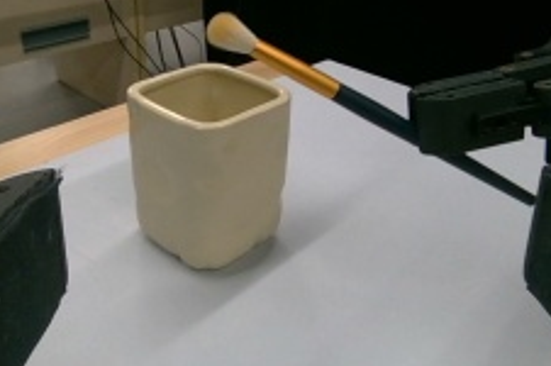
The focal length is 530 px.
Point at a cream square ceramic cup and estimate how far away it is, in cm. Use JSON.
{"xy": [184, 186], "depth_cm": 30.5}
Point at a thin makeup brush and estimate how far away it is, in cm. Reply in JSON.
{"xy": [230, 35], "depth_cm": 18.0}
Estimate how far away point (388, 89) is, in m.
0.62
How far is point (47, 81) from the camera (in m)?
2.18
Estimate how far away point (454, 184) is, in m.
0.44
